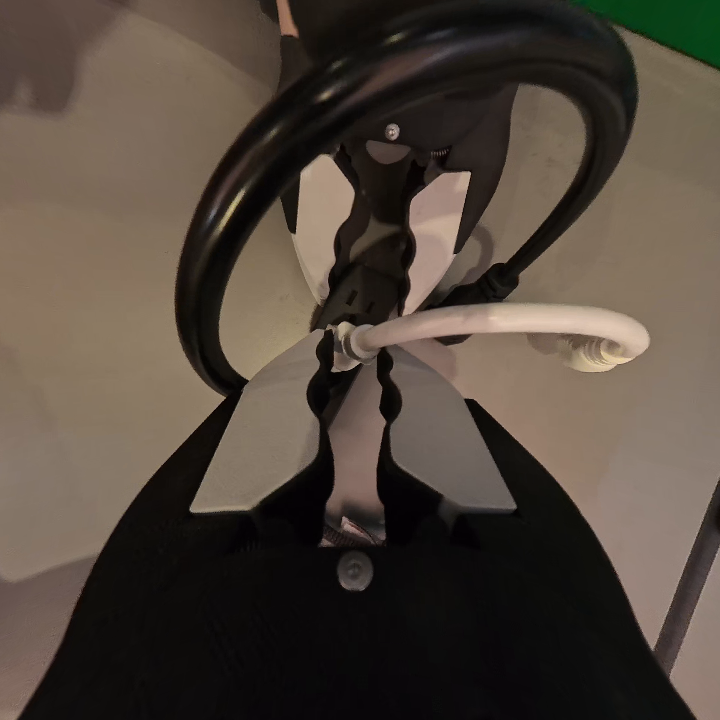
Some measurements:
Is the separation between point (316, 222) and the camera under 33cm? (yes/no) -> yes
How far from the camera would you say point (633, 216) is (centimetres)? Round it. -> 22cm
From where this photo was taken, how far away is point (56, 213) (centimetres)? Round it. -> 19cm
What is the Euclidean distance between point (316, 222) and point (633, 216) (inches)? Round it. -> 9in
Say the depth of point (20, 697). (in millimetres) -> 223mm
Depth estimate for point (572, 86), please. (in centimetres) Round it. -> 6cm
